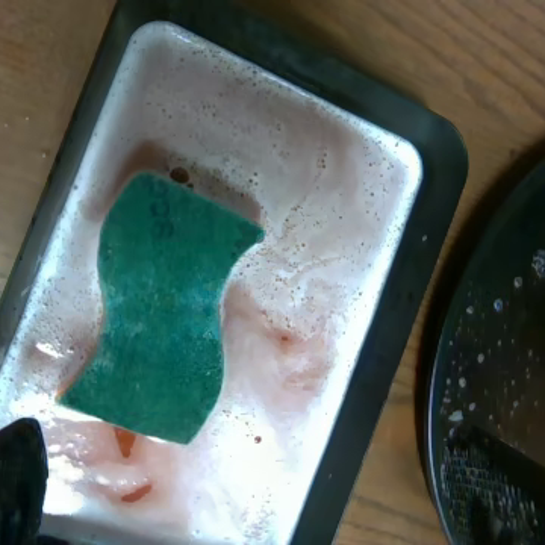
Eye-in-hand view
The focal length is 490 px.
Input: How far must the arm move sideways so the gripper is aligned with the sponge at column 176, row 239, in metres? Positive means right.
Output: -0.032
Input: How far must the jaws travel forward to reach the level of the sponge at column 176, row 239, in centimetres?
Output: 14.5
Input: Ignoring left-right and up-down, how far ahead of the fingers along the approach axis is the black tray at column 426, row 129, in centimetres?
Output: 21.3
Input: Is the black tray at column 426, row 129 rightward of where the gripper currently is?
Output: Yep
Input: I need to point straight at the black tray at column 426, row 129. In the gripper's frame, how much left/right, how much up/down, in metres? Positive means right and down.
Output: (0.102, -0.023)
